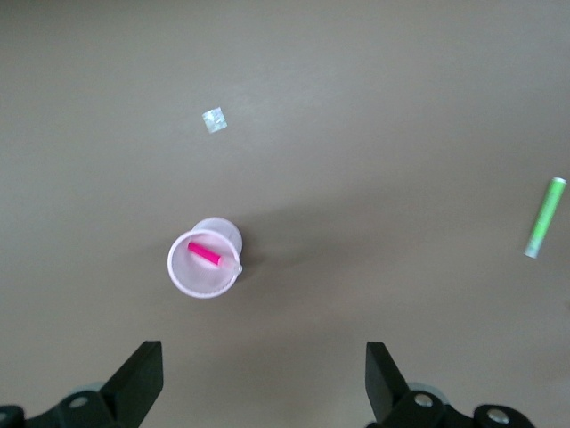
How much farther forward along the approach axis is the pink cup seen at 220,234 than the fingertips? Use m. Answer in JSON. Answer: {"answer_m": 0.272}
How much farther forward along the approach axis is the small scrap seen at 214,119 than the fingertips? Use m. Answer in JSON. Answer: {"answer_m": 0.347}
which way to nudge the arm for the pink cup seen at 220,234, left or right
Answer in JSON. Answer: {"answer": "left"}
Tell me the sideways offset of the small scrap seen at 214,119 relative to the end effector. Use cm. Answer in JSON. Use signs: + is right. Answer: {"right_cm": -9.6}
